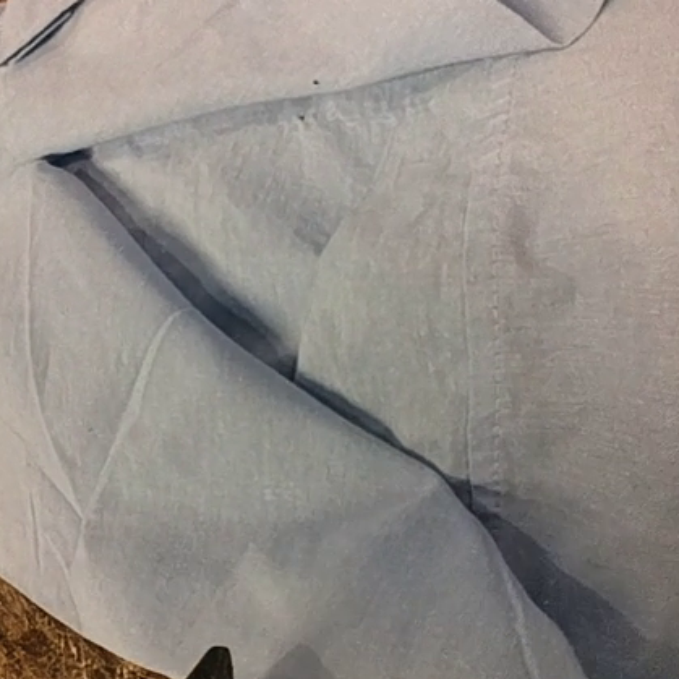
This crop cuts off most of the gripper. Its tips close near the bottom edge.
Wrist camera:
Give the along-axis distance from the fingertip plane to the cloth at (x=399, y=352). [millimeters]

46 millimeters

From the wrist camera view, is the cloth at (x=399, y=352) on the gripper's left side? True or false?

false

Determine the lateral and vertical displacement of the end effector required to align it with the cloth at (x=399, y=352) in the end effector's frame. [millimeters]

right 13 millimeters / up 44 millimeters

